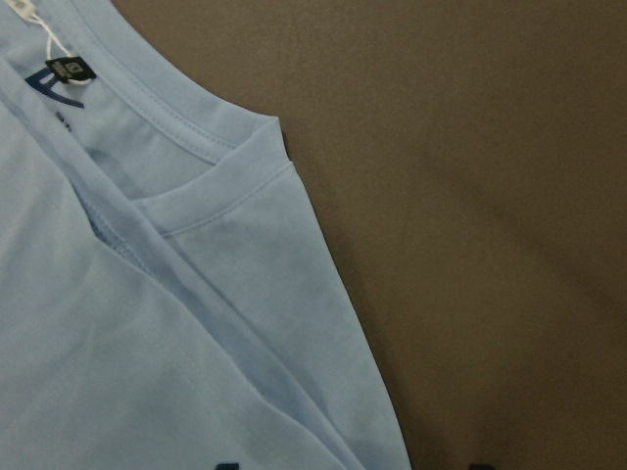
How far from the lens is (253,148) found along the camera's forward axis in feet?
0.576

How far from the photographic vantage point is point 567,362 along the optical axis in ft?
0.488

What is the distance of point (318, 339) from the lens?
163 millimetres

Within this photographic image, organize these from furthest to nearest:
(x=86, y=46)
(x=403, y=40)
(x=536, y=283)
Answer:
(x=86, y=46)
(x=403, y=40)
(x=536, y=283)

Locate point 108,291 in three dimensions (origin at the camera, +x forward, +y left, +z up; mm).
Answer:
(179, 81, -23)

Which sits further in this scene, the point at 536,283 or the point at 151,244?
the point at 151,244

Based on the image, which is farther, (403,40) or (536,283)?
(403,40)

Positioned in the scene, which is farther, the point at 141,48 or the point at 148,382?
the point at 141,48

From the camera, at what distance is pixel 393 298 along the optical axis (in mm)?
161

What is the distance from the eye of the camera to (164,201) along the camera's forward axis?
18.1 centimetres

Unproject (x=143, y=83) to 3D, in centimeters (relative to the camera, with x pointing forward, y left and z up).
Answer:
(19.1, 7.2, 6.3)

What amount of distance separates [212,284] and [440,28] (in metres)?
0.131

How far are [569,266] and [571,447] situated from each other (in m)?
0.058

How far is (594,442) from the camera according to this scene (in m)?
0.144

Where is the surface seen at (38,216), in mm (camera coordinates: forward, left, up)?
(190, 116, 7)

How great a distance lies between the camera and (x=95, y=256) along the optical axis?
0.598 feet

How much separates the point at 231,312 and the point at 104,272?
5.6 centimetres

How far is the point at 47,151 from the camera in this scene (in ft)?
0.638

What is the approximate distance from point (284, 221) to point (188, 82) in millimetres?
73

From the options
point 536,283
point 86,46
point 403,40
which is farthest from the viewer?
point 86,46

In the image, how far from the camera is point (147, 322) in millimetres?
174

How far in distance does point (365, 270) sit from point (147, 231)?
8.7cm

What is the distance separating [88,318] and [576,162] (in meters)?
0.191
